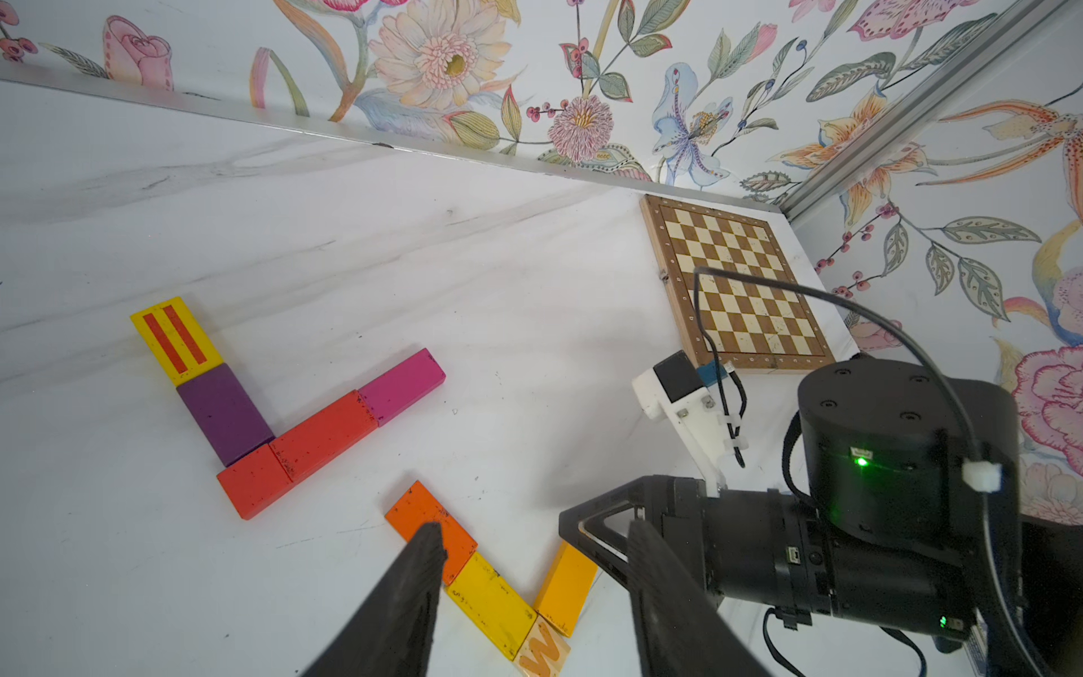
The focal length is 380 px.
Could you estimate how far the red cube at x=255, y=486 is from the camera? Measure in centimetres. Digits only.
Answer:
23.1
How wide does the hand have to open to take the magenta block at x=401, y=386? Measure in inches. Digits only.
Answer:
1.2
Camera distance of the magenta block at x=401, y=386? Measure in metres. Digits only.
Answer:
0.289
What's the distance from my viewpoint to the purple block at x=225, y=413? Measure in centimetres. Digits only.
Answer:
24.3
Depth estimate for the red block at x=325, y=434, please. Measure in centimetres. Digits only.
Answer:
25.7
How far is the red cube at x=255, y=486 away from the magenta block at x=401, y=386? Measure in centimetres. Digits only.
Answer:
10.3
